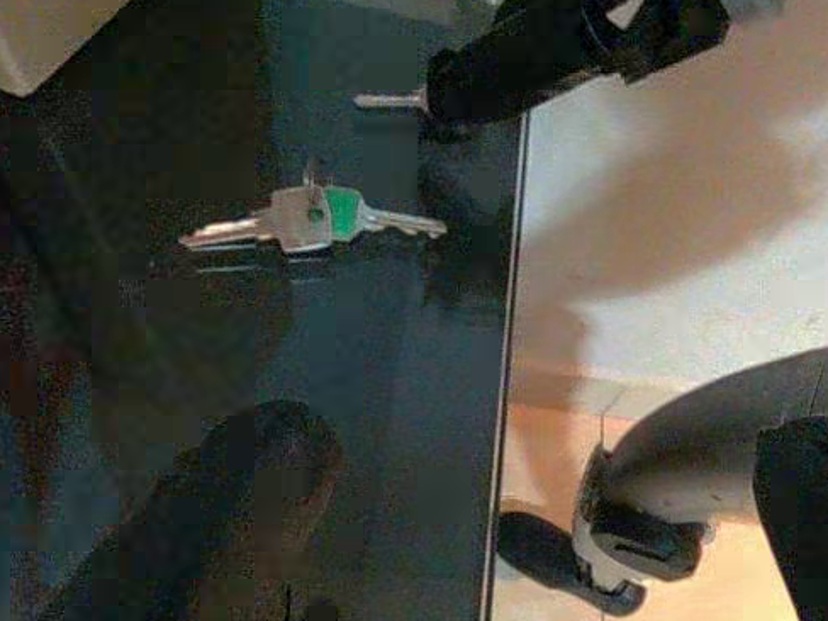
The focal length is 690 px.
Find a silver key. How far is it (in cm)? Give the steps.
Location: (296, 219)
Endpoints: (178, 239), (329, 214)
Apparent size = sqrt((329 - 178)^2 + (239 - 214)^2) = 153 px
Real size ≈ 5.4 cm
Distance = focal length * real size / apparent size = 690 * 5.4 / 153 = 24.4 cm
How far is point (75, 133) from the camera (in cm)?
25.8
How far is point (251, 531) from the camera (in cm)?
7.5
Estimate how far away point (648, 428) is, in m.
0.503
